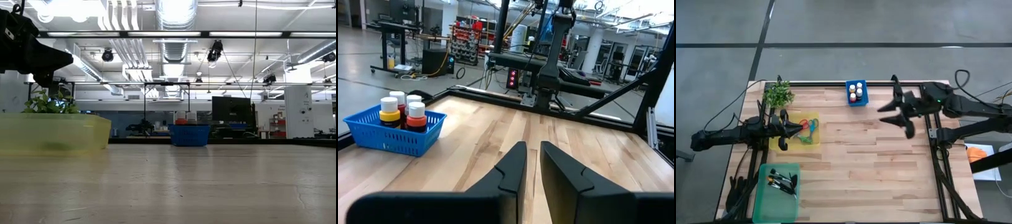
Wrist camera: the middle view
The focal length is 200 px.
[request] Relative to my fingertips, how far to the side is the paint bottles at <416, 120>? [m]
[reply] left 0.192 m
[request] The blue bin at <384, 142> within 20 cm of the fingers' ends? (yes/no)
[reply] no
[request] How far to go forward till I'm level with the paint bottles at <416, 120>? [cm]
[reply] 24.3 cm
